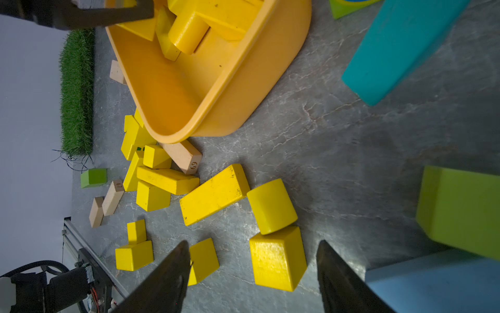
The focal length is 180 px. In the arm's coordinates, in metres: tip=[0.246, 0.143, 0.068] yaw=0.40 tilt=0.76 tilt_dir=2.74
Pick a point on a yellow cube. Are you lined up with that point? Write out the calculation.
Yellow cube: at (275, 213)
Where the gripper would land if lowered vertically: (276, 234)
Gap right in the picture ~ -0.002 m
Gap up in the picture ~ 0.013 m
Picture right, in the arm's axes = (cos(yaw), sin(yaw)) = (cos(0.40), sin(0.40)) = (0.921, 0.389)
Picture up, in the arm's axes = (-sin(yaw), cos(yaw)) = (-0.389, 0.921)
Move = gap right * picture right + gap up * picture up = -0.002 * (0.921, 0.389) + 0.013 * (-0.389, 0.921) = (-0.007, 0.011) m
Goal = tip + move = (0.246, 0.143) + (-0.007, 0.011) = (0.239, 0.154) m
Length of the move = sqrt((-0.007)**2 + 0.011**2) = 0.013 m
Lined up (within 0.02 m)? 0.013 < 0.02, so yes
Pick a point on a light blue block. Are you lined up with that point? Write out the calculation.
Light blue block: at (408, 30)
Where the gripper would land if lowered vertically: (276, 234)
Gap right in the picture ~ 0.071 m
Gap up in the picture ~ 0.104 m
Picture right, in the arm's axes = (cos(yaw), sin(yaw)) = (cos(0.40), sin(0.40)) = (0.921, 0.389)
Picture up, in the arm's axes = (-sin(yaw), cos(yaw)) = (-0.389, 0.921)
Move = gap right * picture right + gap up * picture up = 0.071 * (0.921, 0.389) + 0.104 * (-0.389, 0.921) = (0.025, 0.123) m
Goal = tip + move = (0.246, 0.143) + (0.025, 0.123) = (0.271, 0.266) m
Length of the move = sqrt(0.025**2 + 0.123**2) = 0.126 m
Lined up (within 0.02 m)? 0.126 >= 0.02, so no
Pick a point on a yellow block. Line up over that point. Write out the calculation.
Yellow block: at (226, 188)
Where the gripper would land if lowered vertically: (276, 234)
Gap right in the picture ~ -0.056 m
Gap up in the picture ~ 0.024 m
Picture right, in the arm's axes = (cos(yaw), sin(yaw)) = (cos(0.40), sin(0.40)) = (0.921, 0.389)
Picture up, in the arm's axes = (-sin(yaw), cos(yaw)) = (-0.389, 0.921)
Move = gap right * picture right + gap up * picture up = -0.056 * (0.921, 0.389) + 0.024 * (-0.389, 0.921) = (-0.061, 0.000) m
Goal = tip + move = (0.246, 0.143) + (-0.061, 0.000) = (0.185, 0.143) m
Length of the move = sqrt((-0.061)**2 + 0.000**2) = 0.061 m
Lined up before the move (within 0.02 m)? 0.061 >= 0.02, so no
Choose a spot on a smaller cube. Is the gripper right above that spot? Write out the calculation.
Smaller cube: at (134, 256)
Where the gripper would land if lowered vertically: (276, 234)
Gap right in the picture ~ -0.220 m
Gap up in the picture ~ -0.075 m
Picture right, in the arm's axes = (cos(yaw), sin(yaw)) = (cos(0.40), sin(0.40)) = (0.921, 0.389)
Picture up, in the arm's axes = (-sin(yaw), cos(yaw)) = (-0.389, 0.921)
Move = gap right * picture right + gap up * picture up = -0.220 * (0.921, 0.389) + (-0.075) * (-0.389, 0.921) = (-0.173, -0.155) m
Goal = tip + move = (0.246, 0.143) + (-0.173, -0.155) = (0.073, -0.012) m
Length of the move = sqrt((-0.173)**2 + (-0.155)**2) = 0.232 m
Lined up (within 0.02 m)? 0.232 >= 0.02, so no
